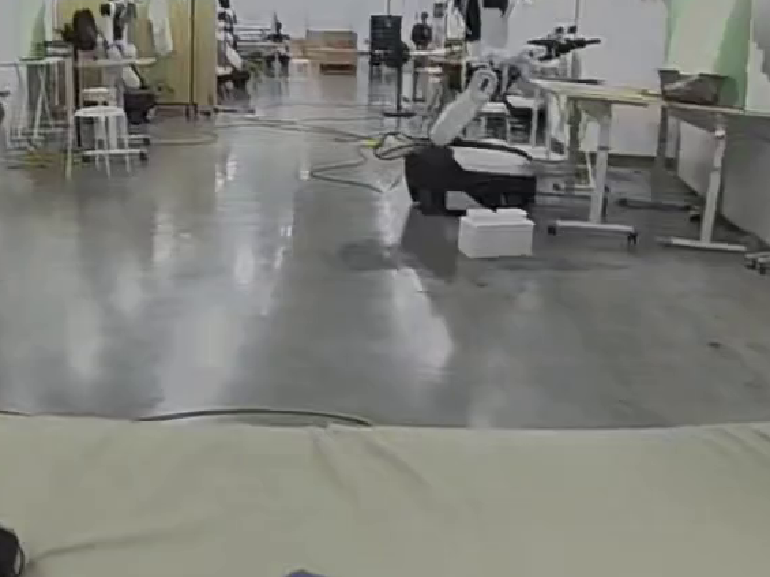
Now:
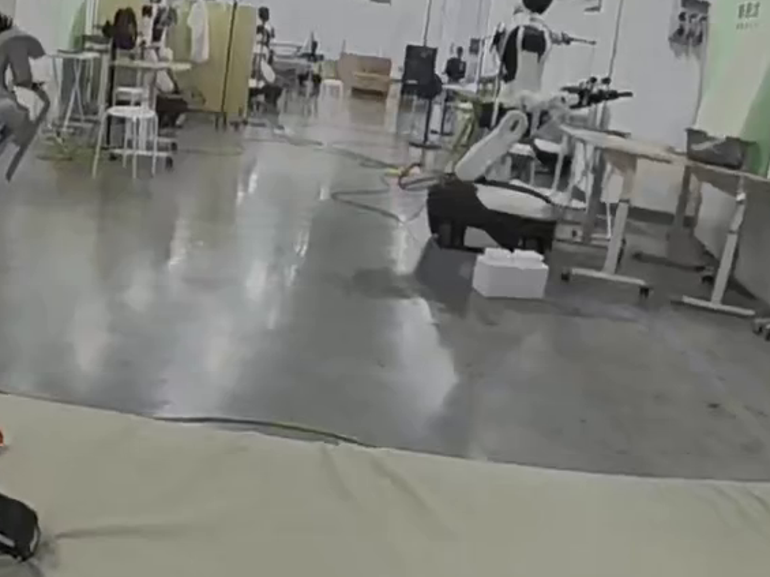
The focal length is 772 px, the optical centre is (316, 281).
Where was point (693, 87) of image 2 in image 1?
[660, 28]
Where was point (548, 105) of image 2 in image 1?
[517, 60]
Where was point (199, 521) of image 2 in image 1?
[187, 524]
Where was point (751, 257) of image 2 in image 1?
[737, 191]
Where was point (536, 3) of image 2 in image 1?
out of view
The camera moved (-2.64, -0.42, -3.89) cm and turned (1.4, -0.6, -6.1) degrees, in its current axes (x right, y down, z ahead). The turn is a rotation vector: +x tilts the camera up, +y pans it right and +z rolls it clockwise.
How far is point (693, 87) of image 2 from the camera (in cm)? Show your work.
In image 1: (660, 28)
Lens distortion: too large to triangulate
Depth ~ 526.0 cm
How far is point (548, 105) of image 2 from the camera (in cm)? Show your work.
In image 1: (517, 60)
Lens distortion: too large to triangulate
Depth ~ 386.7 cm
